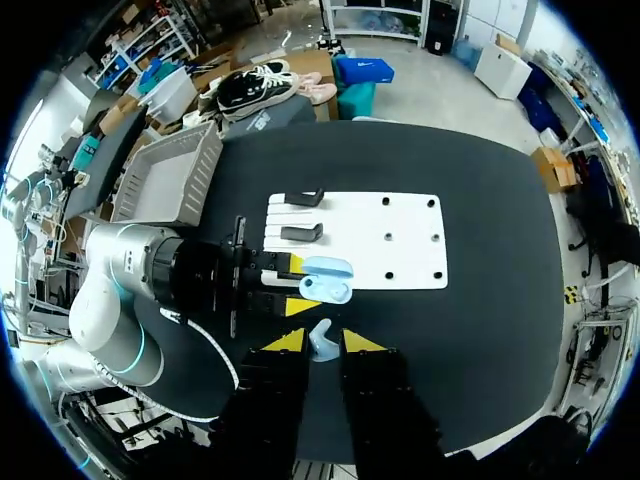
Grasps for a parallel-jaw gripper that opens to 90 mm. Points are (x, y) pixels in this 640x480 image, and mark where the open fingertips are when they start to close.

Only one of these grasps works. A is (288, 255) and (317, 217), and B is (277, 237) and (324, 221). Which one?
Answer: B

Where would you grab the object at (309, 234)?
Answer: [[277, 234], [332, 236]]

